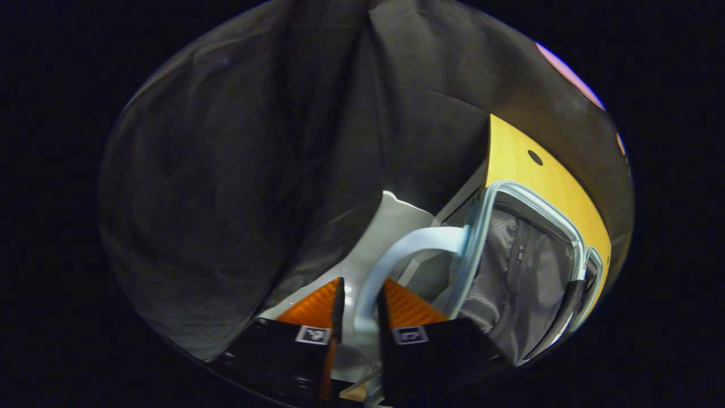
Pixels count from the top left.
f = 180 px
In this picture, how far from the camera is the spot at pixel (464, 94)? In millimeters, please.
About 357 mm.
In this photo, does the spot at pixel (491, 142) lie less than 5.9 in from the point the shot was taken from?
No.
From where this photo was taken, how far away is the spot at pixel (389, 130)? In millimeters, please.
About 566 mm.
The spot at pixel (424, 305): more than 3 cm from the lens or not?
Yes.
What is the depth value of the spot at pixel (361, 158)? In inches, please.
About 22.3 in.
